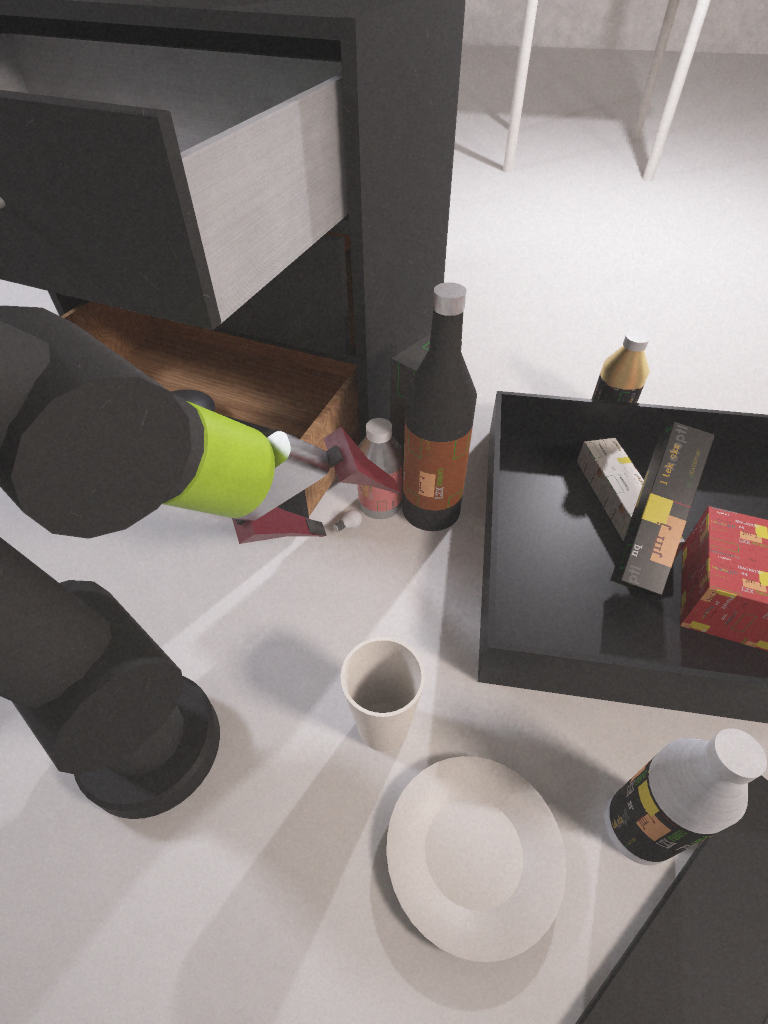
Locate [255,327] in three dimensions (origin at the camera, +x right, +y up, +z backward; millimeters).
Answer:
(-159, 229, -696)

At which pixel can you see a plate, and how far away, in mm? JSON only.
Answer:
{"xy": [476, 859], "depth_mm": 472}

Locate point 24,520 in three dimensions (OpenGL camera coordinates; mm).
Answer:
(-468, -11, -731)

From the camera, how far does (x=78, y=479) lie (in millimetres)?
286

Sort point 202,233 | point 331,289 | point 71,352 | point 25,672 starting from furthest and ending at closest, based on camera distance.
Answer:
point 331,289 > point 202,233 > point 25,672 > point 71,352

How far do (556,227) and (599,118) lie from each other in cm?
96.3

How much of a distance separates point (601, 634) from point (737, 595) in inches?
5.36

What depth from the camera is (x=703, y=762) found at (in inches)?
14.45

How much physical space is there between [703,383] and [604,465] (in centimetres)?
33.6

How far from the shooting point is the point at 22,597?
310mm

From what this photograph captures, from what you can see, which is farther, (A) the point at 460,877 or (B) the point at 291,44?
(B) the point at 291,44

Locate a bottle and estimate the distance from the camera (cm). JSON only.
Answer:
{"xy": [684, 795], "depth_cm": 37.7}

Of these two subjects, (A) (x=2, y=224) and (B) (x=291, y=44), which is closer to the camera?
(A) (x=2, y=224)

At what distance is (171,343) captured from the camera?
0.976 m

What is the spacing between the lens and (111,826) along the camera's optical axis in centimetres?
49.4

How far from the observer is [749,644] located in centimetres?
60.1

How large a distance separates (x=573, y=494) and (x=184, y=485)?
546mm

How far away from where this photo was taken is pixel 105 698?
0.369 meters

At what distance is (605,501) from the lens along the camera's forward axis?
0.728m
